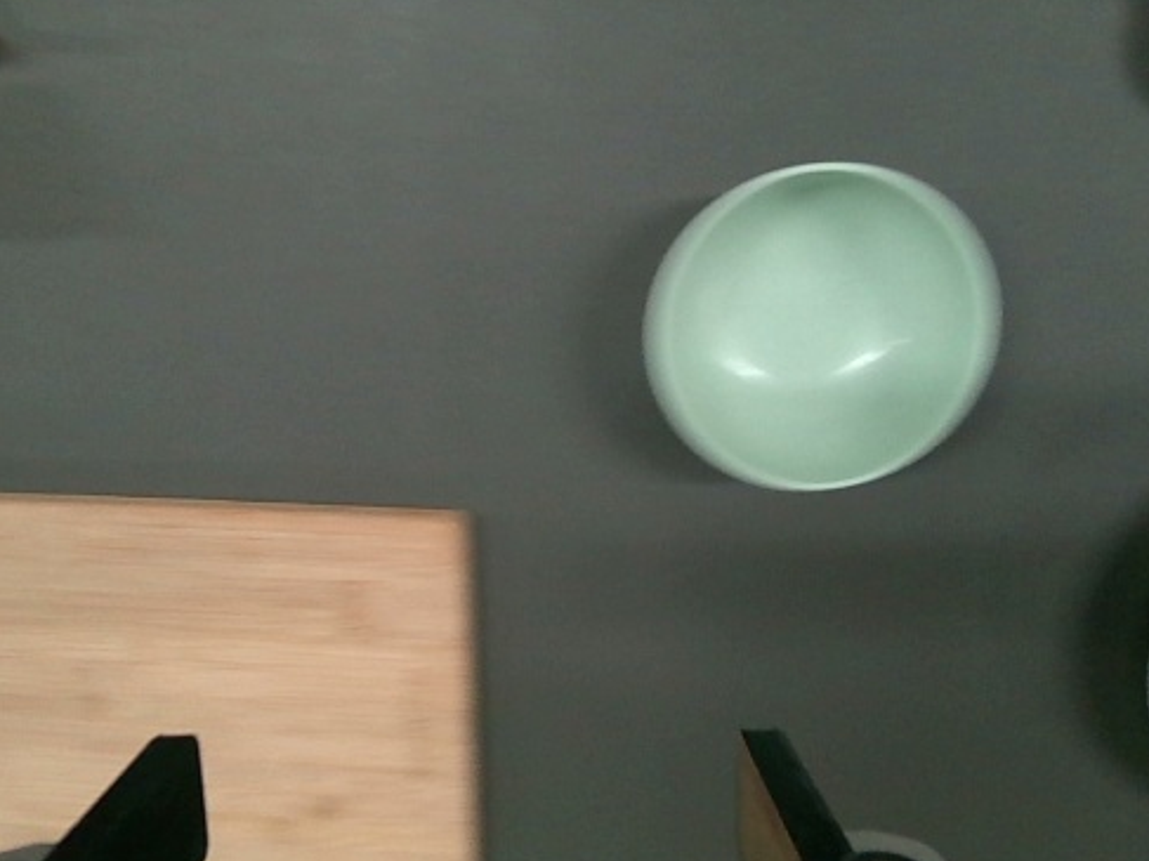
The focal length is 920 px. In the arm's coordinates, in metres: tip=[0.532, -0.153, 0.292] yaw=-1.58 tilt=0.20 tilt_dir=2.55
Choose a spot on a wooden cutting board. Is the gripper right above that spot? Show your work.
Wooden cutting board: pixel (64, 626)
Spot straight below the gripper: (577, 421)
Offset right in the image: about -0.278 m
Offset up in the image: about -0.115 m
Image right, in the arm's axes = (cos(yaw), sin(yaw)) = (cos(-1.58), sin(-1.58)) = (-0.009, -1.000)
Image up, in the arm's axes = (-sin(yaw), cos(yaw)) = (1.000, -0.009)
Move = offset right * image right + offset up * image up = -0.278 * (-0.009, -1.000) + (-0.115) * (1.000, -0.009) = (-0.112, 0.279) m
New position = tip + move = (0.532, -0.153) + (-0.112, 0.279) = (0.420, 0.126) m
Distance to move = sqrt((-0.112)^2 + 0.279^2) = 0.301 m
Lined up (within 0.02 m)? 0.301 >= 0.02, so no
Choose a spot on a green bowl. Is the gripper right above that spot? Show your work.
Green bowl: pixel (824, 305)
Spot straight below the gripper: (577, 421)
Offset right in the image: about 0.112 m
Offset up in the image: about 0.057 m
Image right, in the arm's axes = (cos(yaw), sin(yaw)) = (cos(-1.58), sin(-1.58)) = (-0.009, -1.000)
Image up, in the arm's axes = (-sin(yaw), cos(yaw)) = (1.000, -0.009)
Move = offset right * image right + offset up * image up = 0.112 * (-0.009, -1.000) + 0.057 * (1.000, -0.009) = (0.056, -0.113) m
New position = tip + move = (0.532, -0.153) + (0.056, -0.113) = (0.588, -0.266) m
Distance to move = sqrt(0.056^2 + (-0.113)^2) = 0.126 m
Lined up (within 0.02 m)? 0.126 >= 0.02, so no
